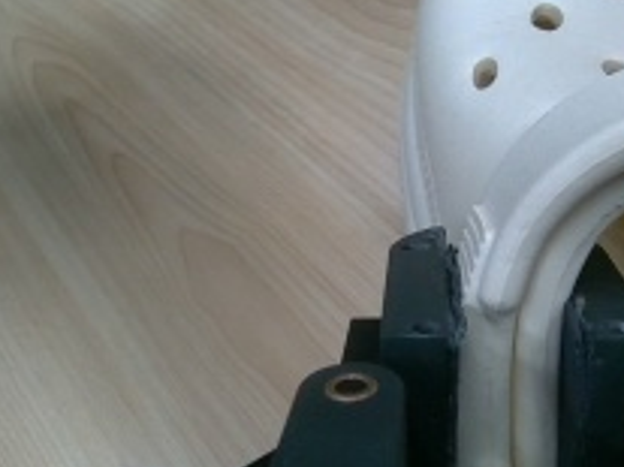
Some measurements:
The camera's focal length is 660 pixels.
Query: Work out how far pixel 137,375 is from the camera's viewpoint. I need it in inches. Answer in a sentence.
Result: It's 9.6 in away.
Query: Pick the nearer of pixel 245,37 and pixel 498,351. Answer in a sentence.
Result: Pixel 498,351 is closer.
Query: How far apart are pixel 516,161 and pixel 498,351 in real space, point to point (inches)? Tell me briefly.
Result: About 1.0 in.
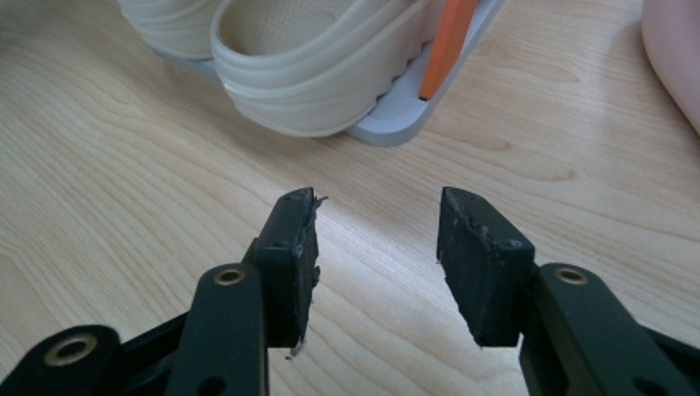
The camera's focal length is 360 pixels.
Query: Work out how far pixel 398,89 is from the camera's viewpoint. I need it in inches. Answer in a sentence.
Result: It's 8.0 in away.
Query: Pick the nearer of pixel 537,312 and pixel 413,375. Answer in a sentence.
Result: Pixel 537,312 is closer.
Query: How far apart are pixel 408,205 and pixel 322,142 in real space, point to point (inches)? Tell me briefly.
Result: About 2.6 in.
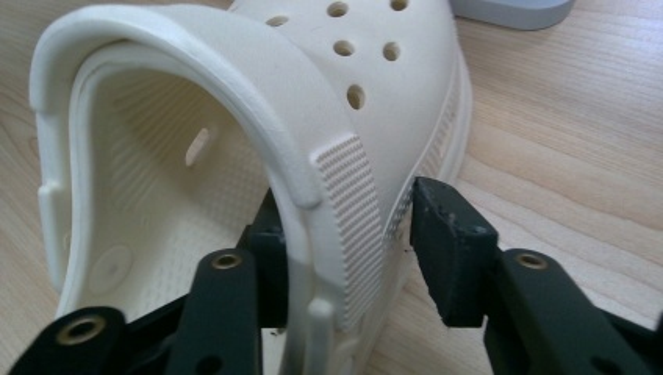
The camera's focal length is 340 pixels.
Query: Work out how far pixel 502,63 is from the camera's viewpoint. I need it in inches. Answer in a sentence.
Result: It's 6.6 in away.
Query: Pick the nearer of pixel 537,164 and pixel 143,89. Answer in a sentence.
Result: Pixel 143,89 is closer.
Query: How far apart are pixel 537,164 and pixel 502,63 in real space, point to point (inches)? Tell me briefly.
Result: About 2.3 in.
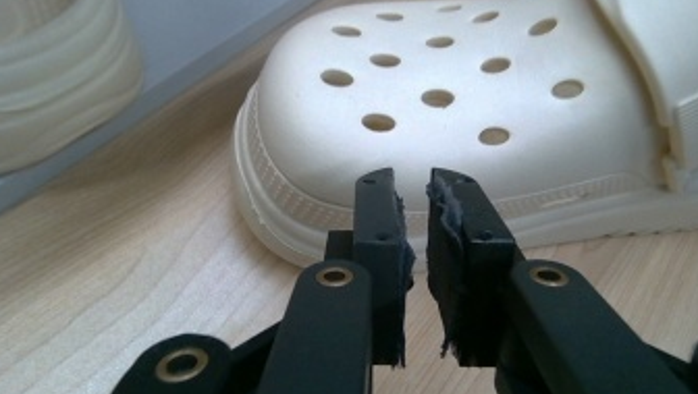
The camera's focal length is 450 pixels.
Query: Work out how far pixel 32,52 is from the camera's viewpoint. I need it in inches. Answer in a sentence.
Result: It's 5.0 in away.
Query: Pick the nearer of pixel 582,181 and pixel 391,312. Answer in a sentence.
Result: Pixel 391,312 is closer.
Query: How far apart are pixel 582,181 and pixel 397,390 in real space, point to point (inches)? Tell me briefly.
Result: About 3.8 in.
